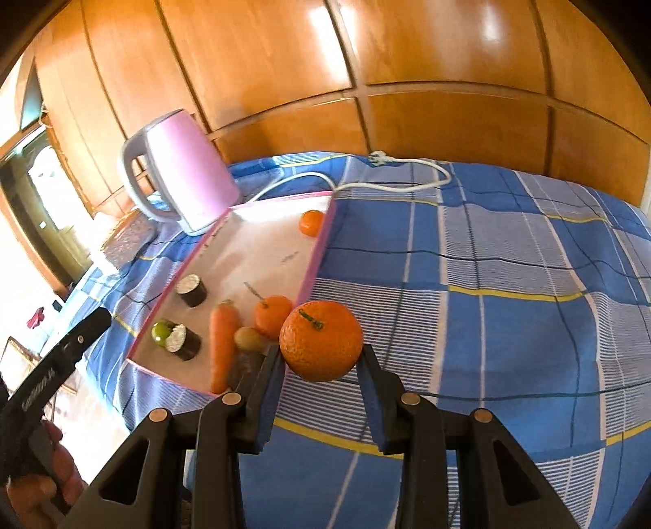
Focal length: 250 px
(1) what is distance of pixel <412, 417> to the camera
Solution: approximately 68 millimetres
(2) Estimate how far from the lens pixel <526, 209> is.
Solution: approximately 258 millimetres
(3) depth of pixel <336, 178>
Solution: approximately 441 millimetres
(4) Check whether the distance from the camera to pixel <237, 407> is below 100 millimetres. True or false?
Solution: true
